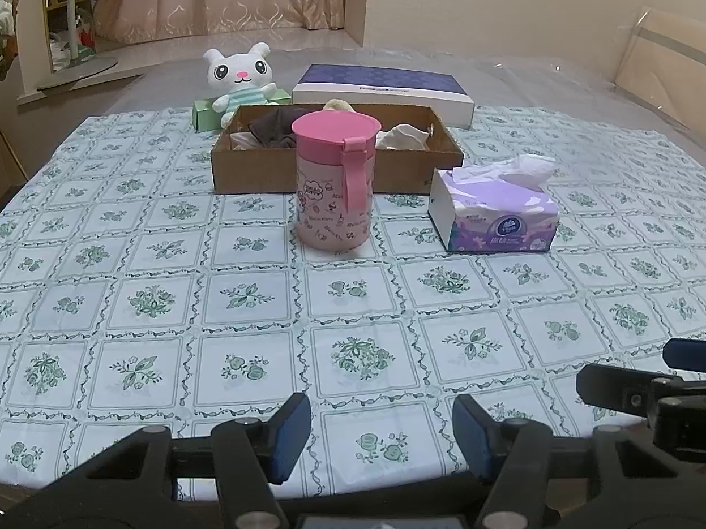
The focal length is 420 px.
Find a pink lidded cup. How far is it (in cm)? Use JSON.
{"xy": [336, 184], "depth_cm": 41.4}
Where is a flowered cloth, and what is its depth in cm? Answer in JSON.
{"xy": [166, 303], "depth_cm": 37.9}
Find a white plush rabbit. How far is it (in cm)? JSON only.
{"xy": [238, 80], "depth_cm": 65.2}
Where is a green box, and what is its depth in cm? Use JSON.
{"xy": [205, 110], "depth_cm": 68.7}
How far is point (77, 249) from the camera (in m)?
0.42
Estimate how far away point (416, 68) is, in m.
1.17
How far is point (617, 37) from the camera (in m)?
1.48
